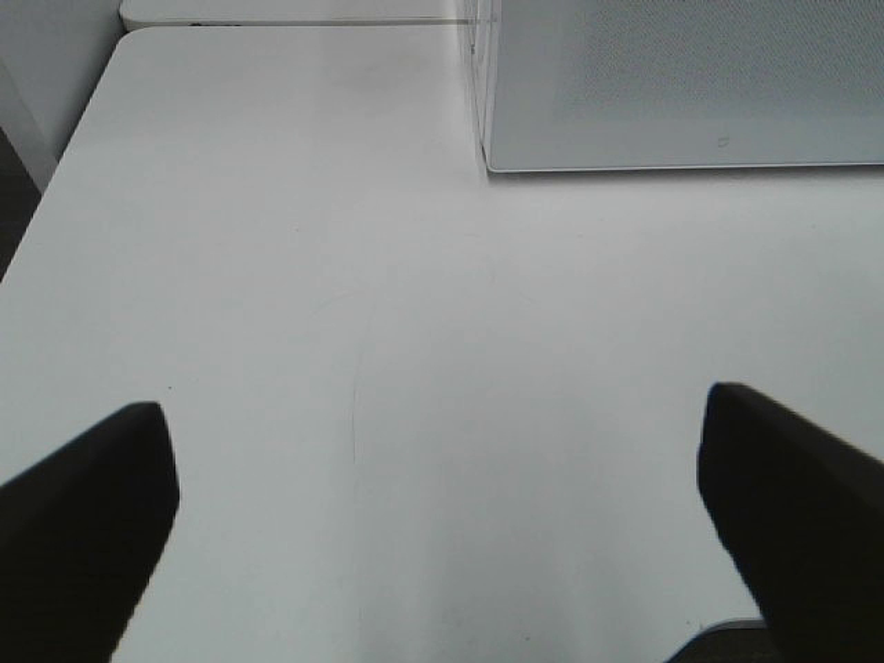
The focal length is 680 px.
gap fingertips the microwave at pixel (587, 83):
40.2 cm
